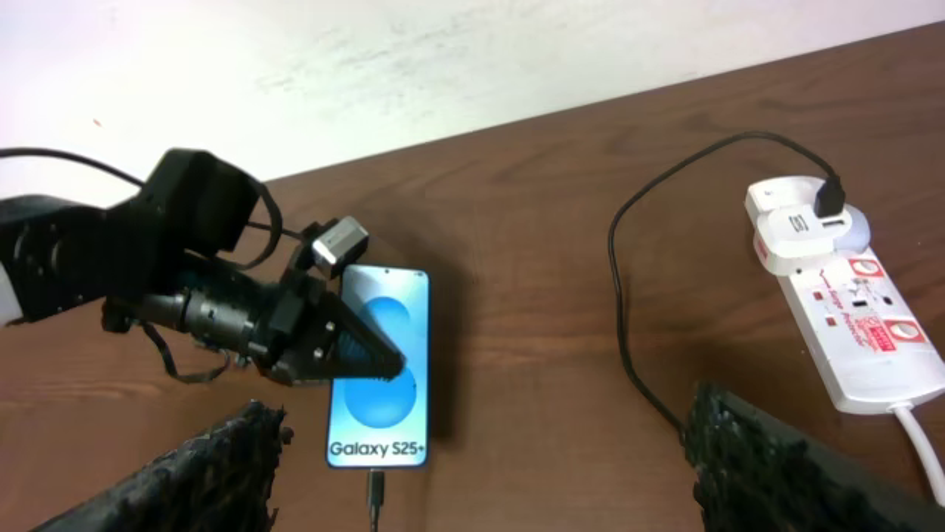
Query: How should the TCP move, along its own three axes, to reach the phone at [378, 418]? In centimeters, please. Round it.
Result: 7cm left, 18cm down and 20cm forward
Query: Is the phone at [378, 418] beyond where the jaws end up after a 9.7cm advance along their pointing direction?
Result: yes
